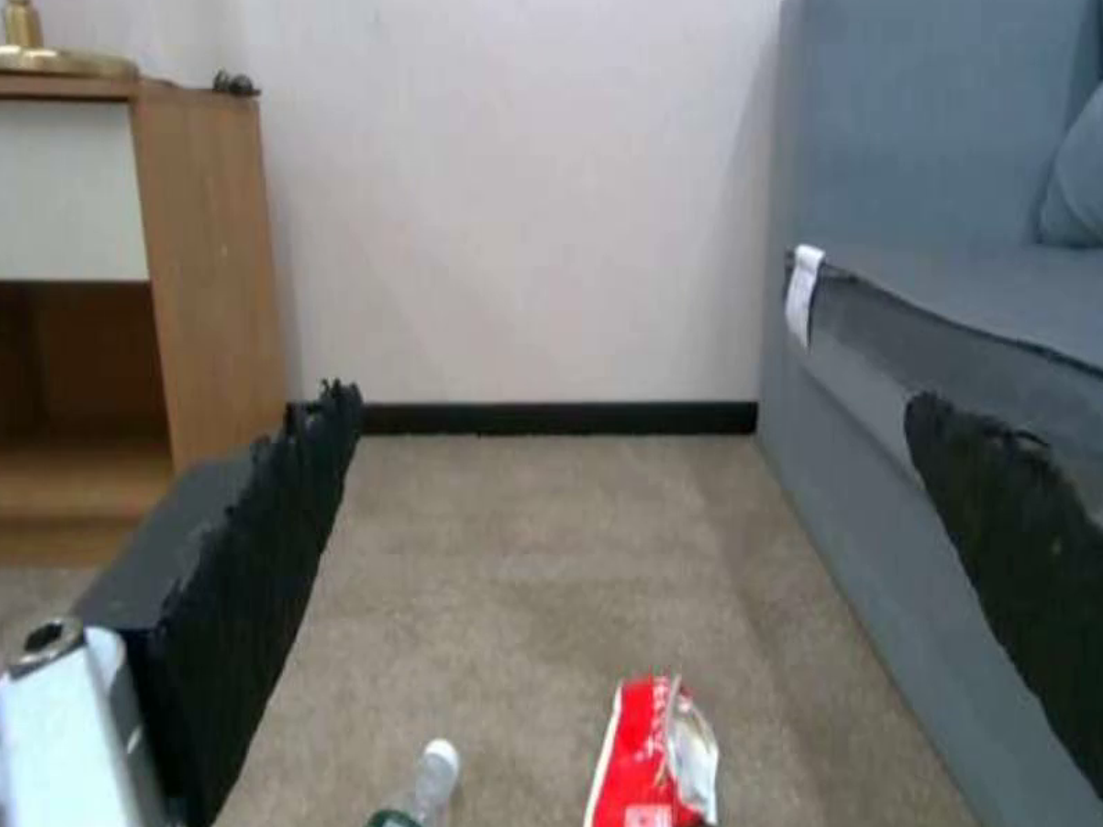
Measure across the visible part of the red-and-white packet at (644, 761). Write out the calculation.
Actual size ≈ 10.6 cm
Edges: (598, 760), (718, 763)
Size in pixels = √((718 - 598)² + (763 - 760)²) = 120 px
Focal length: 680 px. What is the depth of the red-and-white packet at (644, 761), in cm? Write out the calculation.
Distance from the camera = focal length · actual size / size in pixels = 680 · 10.6 / 120 = 60.1 cm
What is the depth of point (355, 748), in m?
0.613
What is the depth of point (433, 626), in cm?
76.8
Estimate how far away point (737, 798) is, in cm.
57.6
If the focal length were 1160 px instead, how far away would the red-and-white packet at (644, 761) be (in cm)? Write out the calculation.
Distance from the camera = focal length · actual size / size in pixels = 1160 · 10.6 / 120 = 102.5 cm
